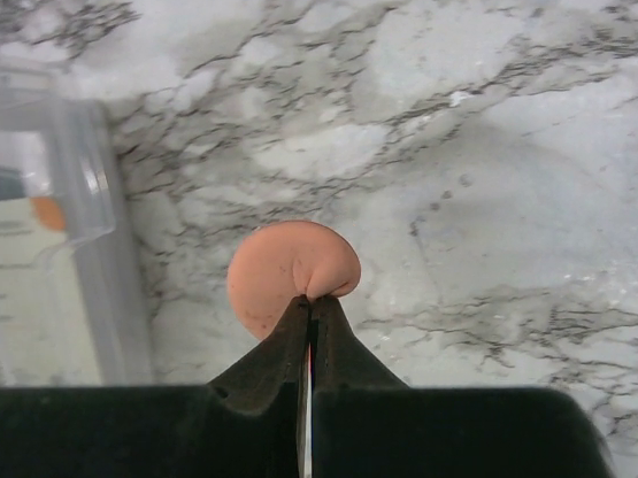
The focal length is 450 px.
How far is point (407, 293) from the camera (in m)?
0.23
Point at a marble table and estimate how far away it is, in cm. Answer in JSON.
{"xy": [519, 176], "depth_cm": 20.3}
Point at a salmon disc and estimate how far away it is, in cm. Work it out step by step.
Pixel: (291, 270)
Endpoints: (228, 301), (344, 239)
Apparent span = √((344 - 228)² + (301 - 239)²) = 132 px
True span ≈ 4.6 cm
Depth = focal length × true span / apparent span = 450 × 4.6 / 132 = 15.7 cm
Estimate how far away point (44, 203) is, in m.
0.20
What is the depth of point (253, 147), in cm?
24.9
